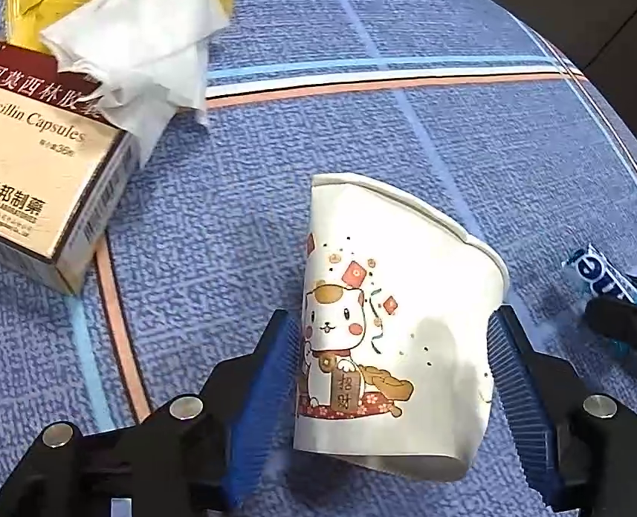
Prompt: Need depth of the paper cup near (x=396, y=329) from the camera. A rough figure will do.
Response: 11 cm

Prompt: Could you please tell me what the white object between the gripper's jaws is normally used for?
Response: Holding drinks

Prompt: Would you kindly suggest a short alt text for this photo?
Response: Gripper around a crumpled cartoon-cat paper cup

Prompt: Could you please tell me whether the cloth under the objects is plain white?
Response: No, the cloth is blue with coloured stripes.

